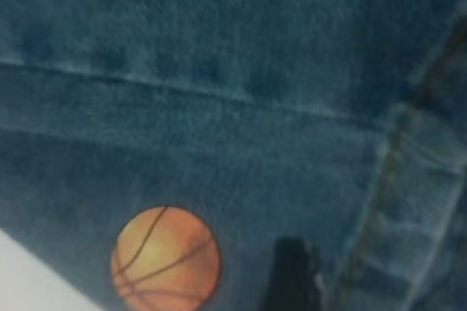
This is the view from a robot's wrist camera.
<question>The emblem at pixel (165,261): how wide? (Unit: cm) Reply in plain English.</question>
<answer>Measured across, the emblem at pixel (165,261) comes to 3.6 centimeters.</answer>
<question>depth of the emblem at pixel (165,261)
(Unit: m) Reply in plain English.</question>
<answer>The distance between the lens and the emblem at pixel (165,261) is 0.216 meters.</answer>
